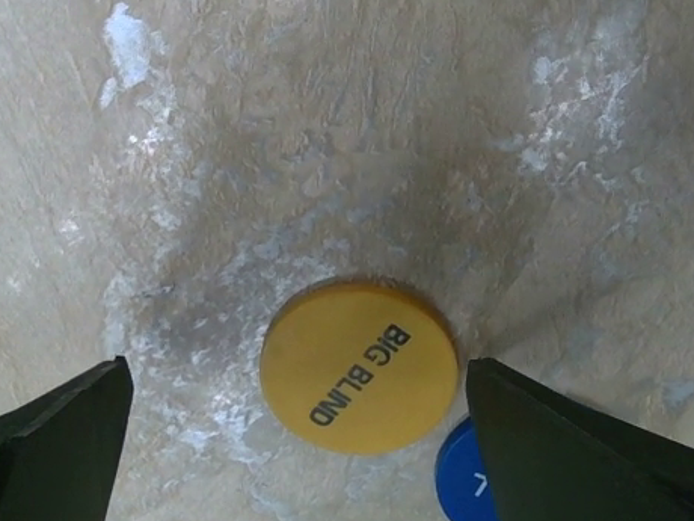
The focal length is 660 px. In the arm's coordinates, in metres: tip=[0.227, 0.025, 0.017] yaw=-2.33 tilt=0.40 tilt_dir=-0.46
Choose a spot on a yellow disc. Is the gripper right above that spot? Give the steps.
Yellow disc: pixel (359, 366)
Going straight down, the gripper lands at: (303, 344)
Gap right in the image ≈ 0.013 m
Gap up in the image ≈ -0.005 m
Image right, in the arm's axes = (cos(yaw), sin(yaw)) = (cos(-2.33), sin(-2.33)) = (-0.688, -0.725)
Image up, in the arm's axes = (-sin(yaw), cos(yaw)) = (0.725, -0.688)
Move = gap right × image right + gap up × image up = 0.013 × (-0.688, -0.725) + (-0.005) × (0.725, -0.688) = (-0.013, -0.006) m
Target = tip + move = (0.227, 0.025) + (-0.013, -0.006) = (0.214, 0.019) m
Distance to move = √((-0.013)² + (-0.006)²) = 0.014 m
Lined up (within 0.02 m)? 0.014 < 0.02, so yes
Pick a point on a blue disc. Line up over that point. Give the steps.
Blue disc: pixel (463, 488)
Going straight down, the gripper lands at: (303, 344)
Gap right in the image ≈ 0.041 m
Gap up in the image ≈ -0.042 m
Image right, in the arm's axes = (cos(yaw), sin(yaw)) = (cos(-2.33), sin(-2.33)) = (-0.688, -0.725)
Image up, in the arm's axes = (-sin(yaw), cos(yaw)) = (0.725, -0.688)
Move = gap right × image right + gap up × image up = 0.041 × (-0.688, -0.725) + (-0.042) × (0.725, -0.688) = (-0.059, -0.001) m
Target = tip + move = (0.227, 0.025) + (-0.059, -0.001) = (0.168, 0.024) m
Distance to move = √((-0.059)² + (-0.001)²) = 0.059 m
Lined up to begin with (within 0.02 m)? 0.059 ≥ 0.02, so no
